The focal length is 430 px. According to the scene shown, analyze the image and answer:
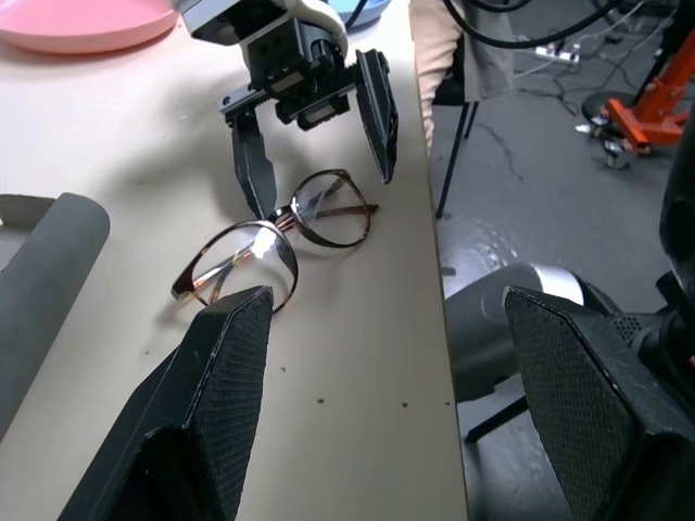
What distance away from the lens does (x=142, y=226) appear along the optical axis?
23.9cm

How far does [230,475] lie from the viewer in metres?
0.070

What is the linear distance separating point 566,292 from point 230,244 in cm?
29.7

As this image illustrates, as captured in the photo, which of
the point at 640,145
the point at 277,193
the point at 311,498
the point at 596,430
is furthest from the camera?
the point at 640,145

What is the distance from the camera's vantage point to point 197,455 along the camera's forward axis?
0.060 meters

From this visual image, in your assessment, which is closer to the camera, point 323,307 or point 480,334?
point 323,307

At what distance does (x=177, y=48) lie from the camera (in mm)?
396

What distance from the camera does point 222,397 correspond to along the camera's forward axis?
0.069 meters

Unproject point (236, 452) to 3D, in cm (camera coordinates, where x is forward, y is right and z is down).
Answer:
(7.4, -1.9, 3.3)

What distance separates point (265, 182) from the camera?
0.834 ft

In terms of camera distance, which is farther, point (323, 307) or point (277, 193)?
point (277, 193)

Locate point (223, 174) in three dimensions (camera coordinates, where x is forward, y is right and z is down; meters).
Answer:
(0.273, -0.080, -0.057)

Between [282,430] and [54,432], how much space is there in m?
0.087

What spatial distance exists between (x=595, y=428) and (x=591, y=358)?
1.1 centimetres

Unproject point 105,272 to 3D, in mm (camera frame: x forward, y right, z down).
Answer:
(216, -123, 5)

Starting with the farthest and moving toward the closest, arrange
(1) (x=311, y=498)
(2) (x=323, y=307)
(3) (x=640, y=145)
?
(3) (x=640, y=145) → (2) (x=323, y=307) → (1) (x=311, y=498)

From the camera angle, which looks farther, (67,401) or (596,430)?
(67,401)

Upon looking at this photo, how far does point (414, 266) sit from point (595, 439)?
0.166 m

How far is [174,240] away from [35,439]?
110 mm

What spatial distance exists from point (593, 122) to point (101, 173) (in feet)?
5.543

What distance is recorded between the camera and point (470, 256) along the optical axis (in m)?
1.120

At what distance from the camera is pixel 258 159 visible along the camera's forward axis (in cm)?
25.8

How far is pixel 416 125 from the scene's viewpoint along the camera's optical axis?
32.5cm
